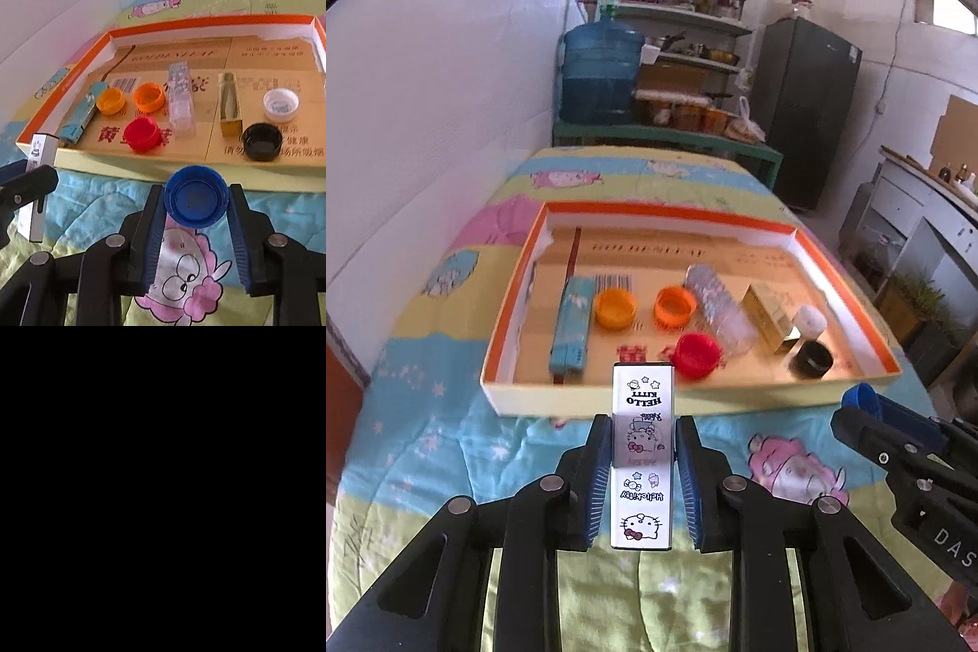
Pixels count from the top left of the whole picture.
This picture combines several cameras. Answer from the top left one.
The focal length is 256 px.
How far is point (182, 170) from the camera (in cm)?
11.9
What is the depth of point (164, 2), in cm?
52.0
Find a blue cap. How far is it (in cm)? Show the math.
Pixel: (195, 197)
Endpoints: (193, 228), (199, 165)
Span in the image = sqrt((199 - 193)^2 + (228 - 165)^2) = 63 px
Actual span: about 3.0 cm
Distance from the camera = focal length * actual span / span in the image = 256 * 3.0 / 63 = 12.2 cm
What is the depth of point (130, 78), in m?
0.286
